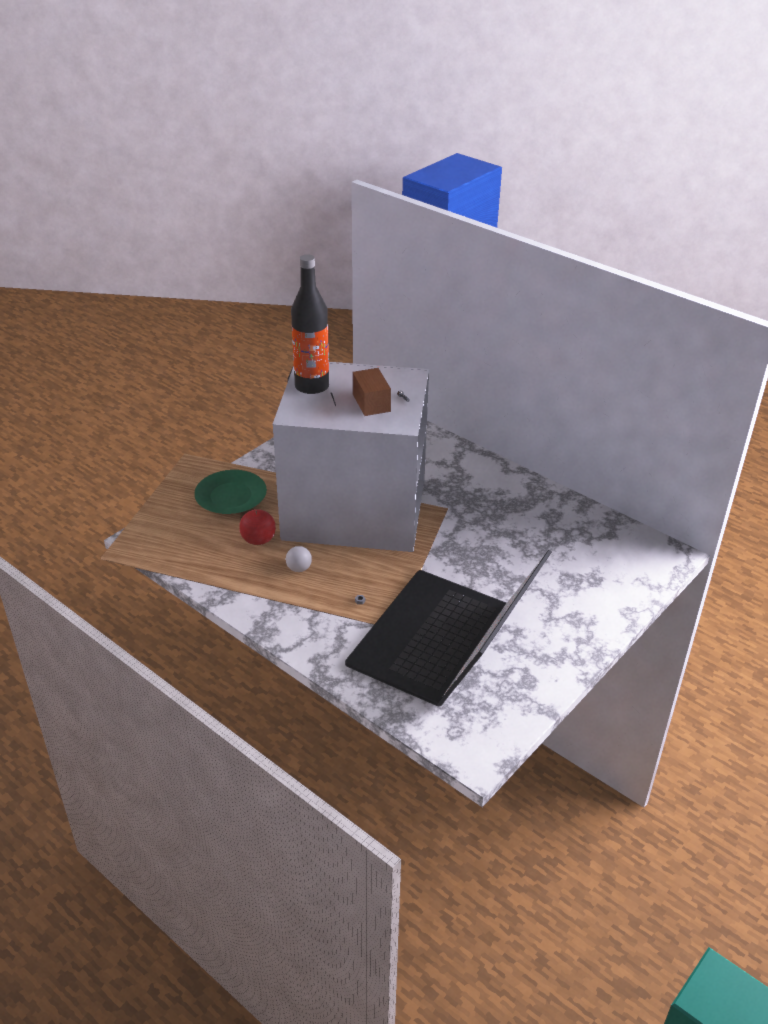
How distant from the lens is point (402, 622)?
2176 mm

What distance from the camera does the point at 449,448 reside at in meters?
2.682

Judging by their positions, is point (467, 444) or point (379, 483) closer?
point (379, 483)

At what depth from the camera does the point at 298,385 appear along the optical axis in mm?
2285

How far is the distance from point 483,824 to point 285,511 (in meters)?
1.153

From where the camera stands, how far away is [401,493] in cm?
226.4

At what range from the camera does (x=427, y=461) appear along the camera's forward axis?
263.7cm

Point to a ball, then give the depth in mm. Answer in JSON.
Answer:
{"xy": [298, 559], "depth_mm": 2272}

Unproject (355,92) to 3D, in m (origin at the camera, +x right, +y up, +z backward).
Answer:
(-0.123, 1.813, -4.542)

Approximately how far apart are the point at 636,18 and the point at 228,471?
2.881 meters

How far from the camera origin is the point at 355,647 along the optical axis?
7.019 feet

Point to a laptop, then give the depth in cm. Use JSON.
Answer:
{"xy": [433, 635], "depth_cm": 214.7}

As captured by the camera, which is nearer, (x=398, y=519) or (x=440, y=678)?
(x=440, y=678)

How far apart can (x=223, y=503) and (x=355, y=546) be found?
0.349 meters

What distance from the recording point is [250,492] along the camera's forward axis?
2521 millimetres

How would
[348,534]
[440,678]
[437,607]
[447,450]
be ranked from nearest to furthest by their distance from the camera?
[440,678], [437,607], [348,534], [447,450]

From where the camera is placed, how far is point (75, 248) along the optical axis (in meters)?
5.164

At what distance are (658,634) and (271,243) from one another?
3.149 meters

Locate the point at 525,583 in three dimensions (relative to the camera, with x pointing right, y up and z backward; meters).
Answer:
(0.271, -0.137, -2.012)
